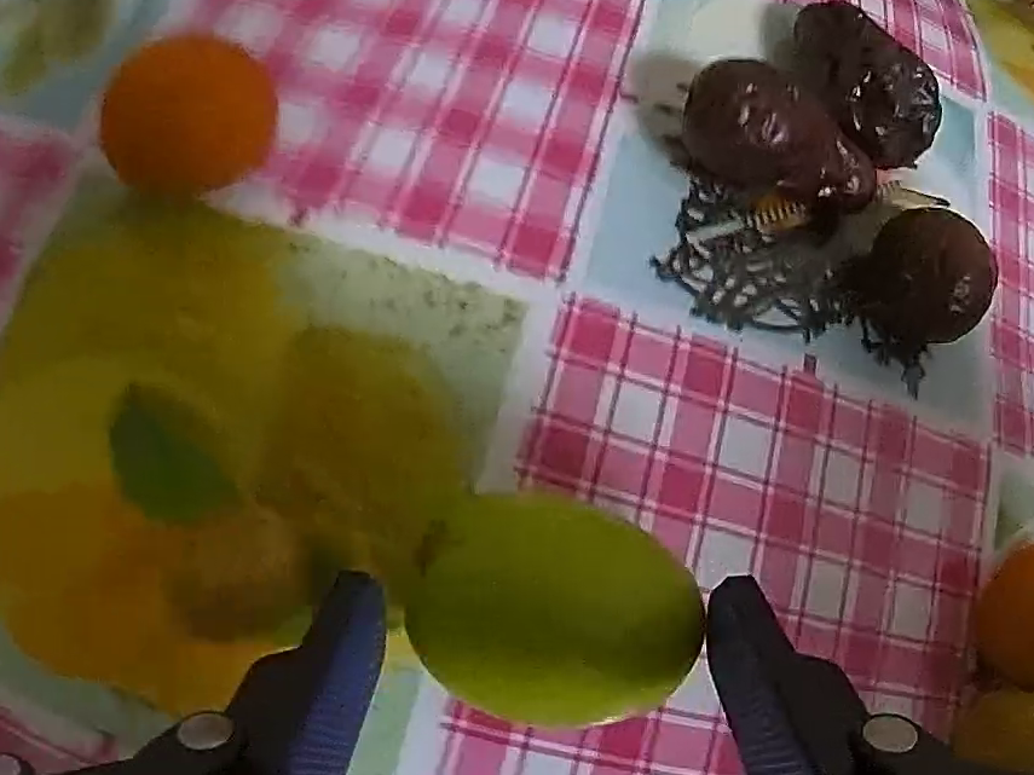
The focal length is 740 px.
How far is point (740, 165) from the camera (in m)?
0.16
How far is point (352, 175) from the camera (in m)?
0.16
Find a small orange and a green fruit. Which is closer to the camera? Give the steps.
Small orange: at (192, 107), depth ≈ 13.0 cm
Green fruit: at (548, 608), depth ≈ 10.5 cm
Depths: 10.5 < 13.0
Closer: green fruit
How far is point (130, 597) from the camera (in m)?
0.12
